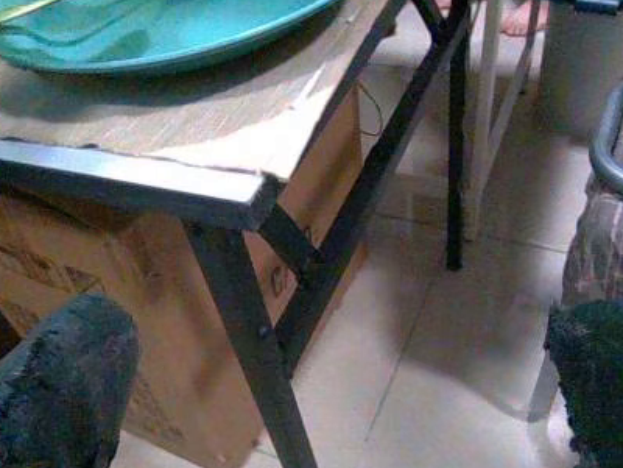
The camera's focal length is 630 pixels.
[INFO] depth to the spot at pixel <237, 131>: 295 mm
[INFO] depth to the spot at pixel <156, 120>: 313 mm
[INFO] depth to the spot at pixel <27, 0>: 386 mm
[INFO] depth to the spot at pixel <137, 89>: 335 mm
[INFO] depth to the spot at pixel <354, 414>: 937 mm
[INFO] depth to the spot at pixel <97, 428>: 80 mm
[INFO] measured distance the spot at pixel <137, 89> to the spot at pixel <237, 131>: 76 mm
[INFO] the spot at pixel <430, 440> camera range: 895 mm
